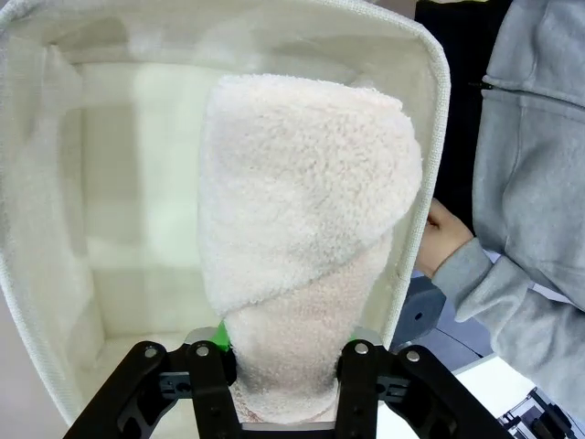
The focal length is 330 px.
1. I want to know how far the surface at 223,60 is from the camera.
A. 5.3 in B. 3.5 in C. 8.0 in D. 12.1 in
C.
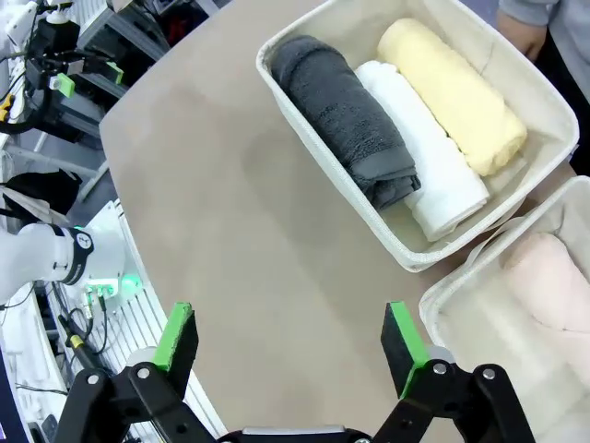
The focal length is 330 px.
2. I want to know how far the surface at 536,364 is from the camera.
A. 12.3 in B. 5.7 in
A.
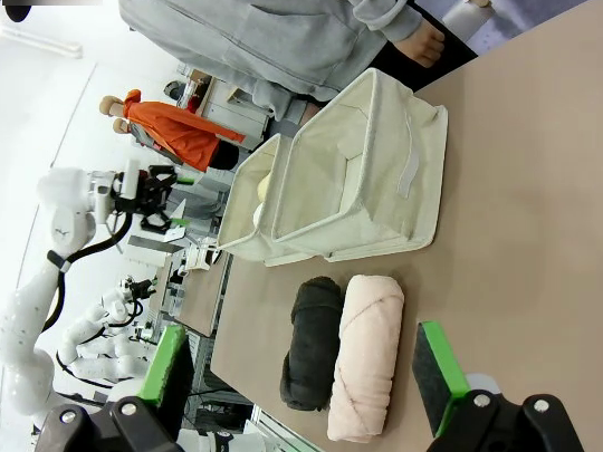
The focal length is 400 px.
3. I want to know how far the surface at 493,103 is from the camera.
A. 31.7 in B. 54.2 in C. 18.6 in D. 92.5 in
C.
